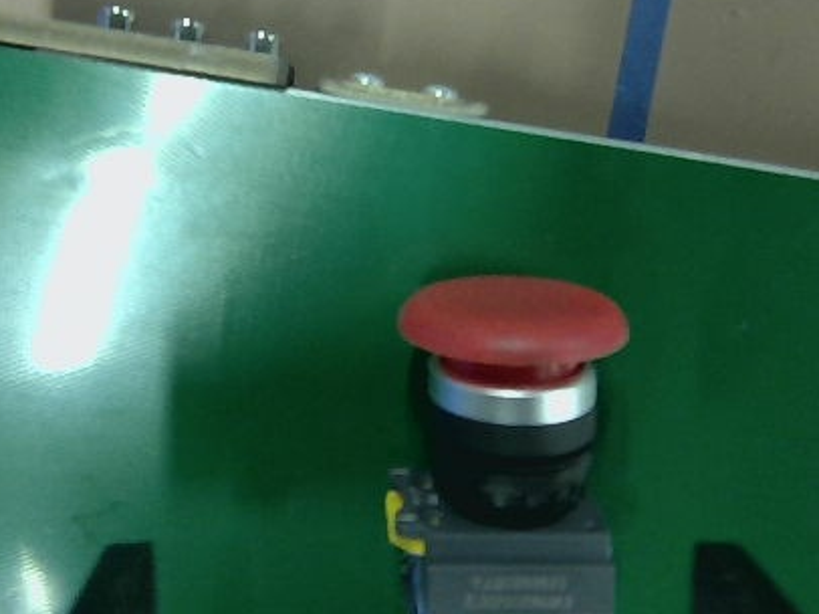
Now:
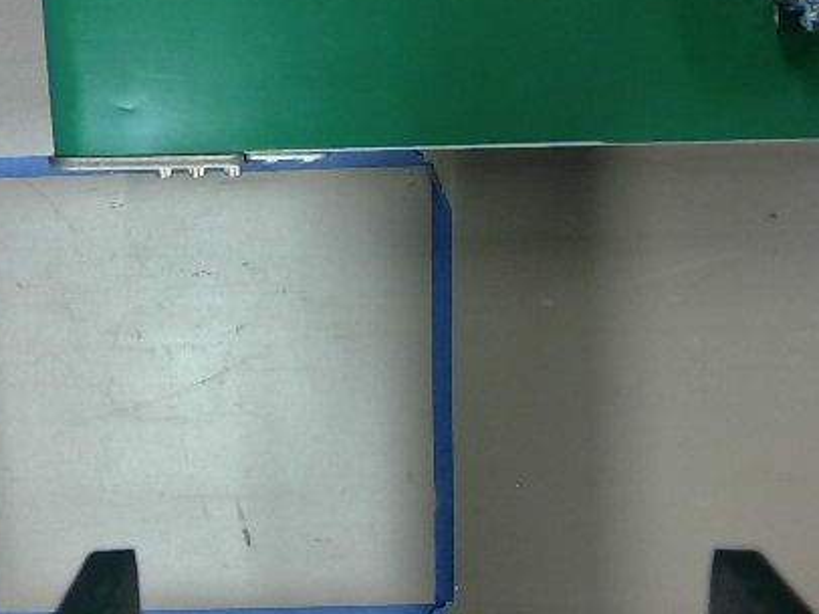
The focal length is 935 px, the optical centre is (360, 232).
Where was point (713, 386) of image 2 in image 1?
out of view
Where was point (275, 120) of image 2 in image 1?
out of view
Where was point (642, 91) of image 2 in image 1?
out of view
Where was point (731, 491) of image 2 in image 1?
out of view
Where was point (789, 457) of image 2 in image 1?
out of view
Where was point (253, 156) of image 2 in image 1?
out of view
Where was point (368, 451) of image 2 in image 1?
out of view
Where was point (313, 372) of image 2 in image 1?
out of view
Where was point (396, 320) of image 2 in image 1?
out of view
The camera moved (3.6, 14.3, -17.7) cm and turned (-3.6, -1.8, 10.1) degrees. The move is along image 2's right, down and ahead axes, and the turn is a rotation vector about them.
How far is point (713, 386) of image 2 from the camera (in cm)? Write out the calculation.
In image 1: out of view, so can't triangulate
Depth by eye ≈ 46.9 cm
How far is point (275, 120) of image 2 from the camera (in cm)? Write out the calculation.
In image 1: out of view, so can't triangulate
Depth by eye ≈ 37.7 cm
